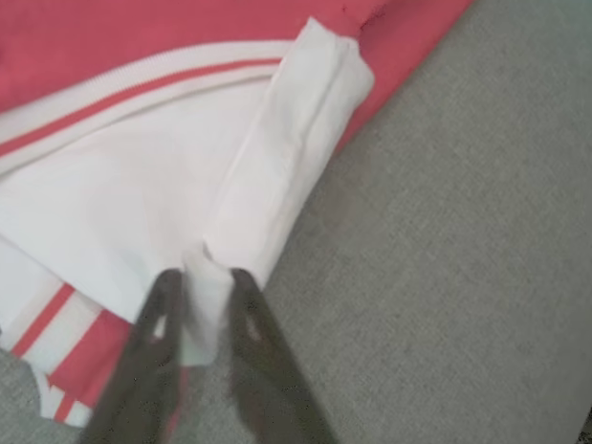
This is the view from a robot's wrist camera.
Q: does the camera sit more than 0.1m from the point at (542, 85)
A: Yes
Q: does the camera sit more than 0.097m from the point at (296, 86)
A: Yes
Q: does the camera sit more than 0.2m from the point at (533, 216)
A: Yes
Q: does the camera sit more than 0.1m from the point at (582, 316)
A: Yes
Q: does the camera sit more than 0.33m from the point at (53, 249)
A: No
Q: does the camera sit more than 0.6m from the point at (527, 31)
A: No
